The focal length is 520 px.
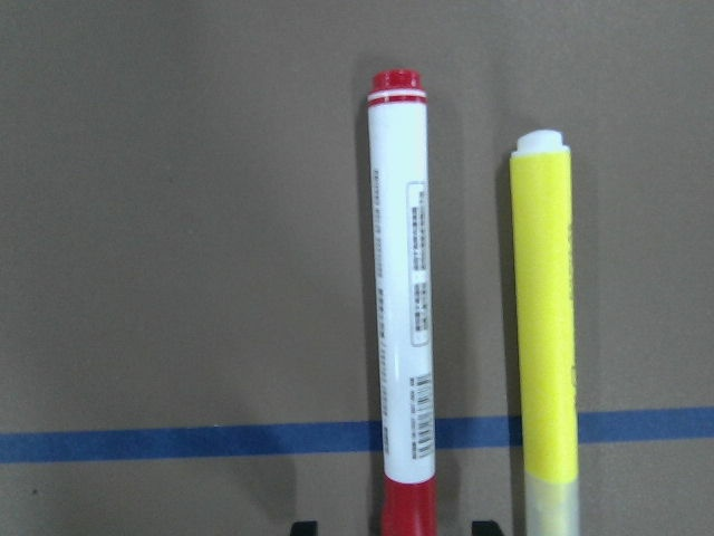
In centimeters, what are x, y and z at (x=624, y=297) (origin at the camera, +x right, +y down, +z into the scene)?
(7.9, 0.8, 15.2)

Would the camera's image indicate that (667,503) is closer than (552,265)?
No

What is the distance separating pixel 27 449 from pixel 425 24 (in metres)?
0.175

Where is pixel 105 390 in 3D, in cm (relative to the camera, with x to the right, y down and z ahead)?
(-7.7, 3.7, 15.8)

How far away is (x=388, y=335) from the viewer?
14.2 centimetres

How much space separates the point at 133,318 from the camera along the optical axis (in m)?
0.155

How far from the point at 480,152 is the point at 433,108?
0.059ft

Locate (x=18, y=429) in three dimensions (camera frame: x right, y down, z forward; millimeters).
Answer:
(-105, 49, 160)

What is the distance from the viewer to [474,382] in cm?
15.7

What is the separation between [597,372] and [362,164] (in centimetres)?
9.4

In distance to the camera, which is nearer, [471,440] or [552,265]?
[552,265]

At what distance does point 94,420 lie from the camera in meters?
0.159

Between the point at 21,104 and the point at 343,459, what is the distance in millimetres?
140

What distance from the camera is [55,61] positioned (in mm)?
145

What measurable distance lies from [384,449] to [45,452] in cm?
10.6

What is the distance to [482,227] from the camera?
0.150m

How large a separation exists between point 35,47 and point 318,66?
3.13 inches

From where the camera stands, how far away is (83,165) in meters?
0.149

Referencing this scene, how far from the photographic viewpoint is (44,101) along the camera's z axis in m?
0.146

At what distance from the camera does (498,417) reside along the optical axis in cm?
15.8
